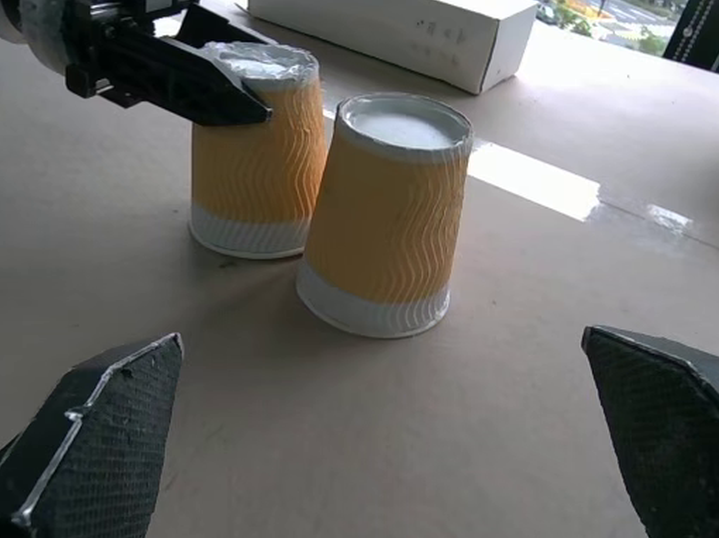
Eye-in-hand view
the spot at pixel (23, 192) camera distance ... 11 inches
distance between the spot at pixel (577, 75) and the spot at pixel (23, 192) ... 19 inches
depth diff the spot at pixel (484, 166) - the spot at pixel (350, 378) ... 6 inches
depth reading for the spot at pixel (577, 75) ... 21 inches
depth at the spot at pixel (508, 30) ... 19 inches
